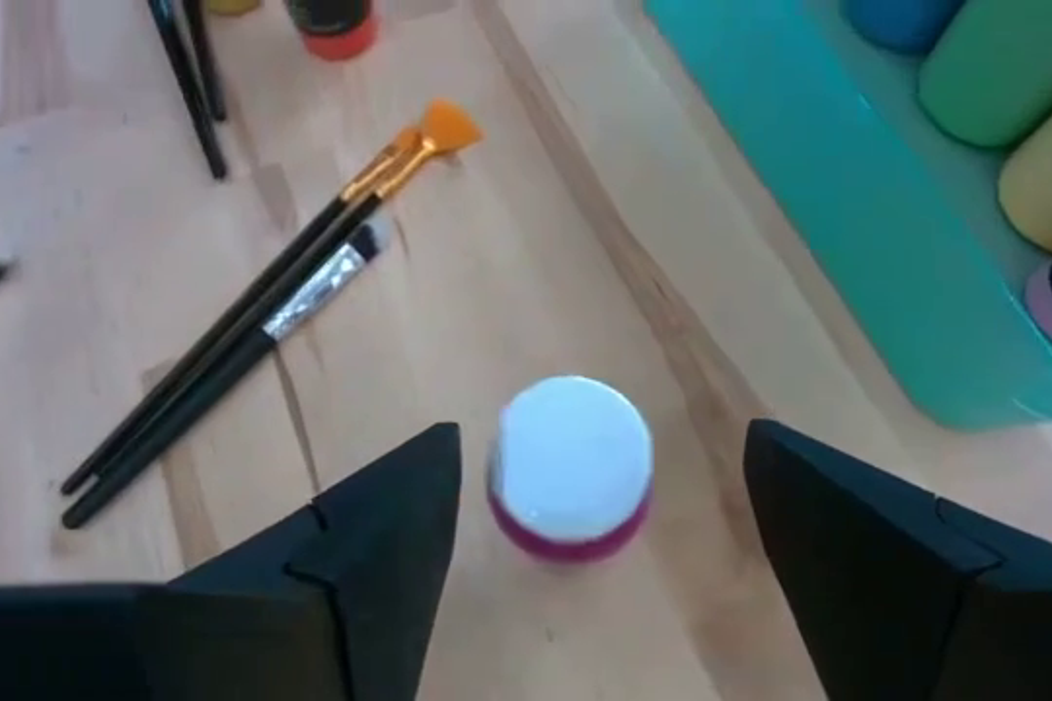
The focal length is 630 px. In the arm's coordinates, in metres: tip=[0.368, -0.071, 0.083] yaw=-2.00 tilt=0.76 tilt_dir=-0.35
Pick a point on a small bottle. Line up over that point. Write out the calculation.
Small bottle: pixel (571, 446)
Where the gripper would land: (615, 451)
Offset right in the picture: about -0.008 m
Offset up in the picture: about -0.002 m
Picture right, in the arm's axes = (cos(yaw), sin(yaw)) = (cos(-2.00), sin(-2.00)) = (-0.416, -0.909)
Picture up, in the arm's axes = (-sin(yaw), cos(yaw)) = (0.909, -0.416)
Move = offset right * picture right + offset up * picture up = -0.008 * (-0.416, -0.909) + (-0.002) * (0.909, -0.416) = (0.002, 0.008) m
Target = tip + move = (0.368, -0.071) + (0.002, 0.008) = (0.370, -0.063) m
Distance to move = sqrt(0.002^2 + 0.008^2) = 0.008 m
Lined up already (within 0.02 m)? 0.008 < 0.02, so yes
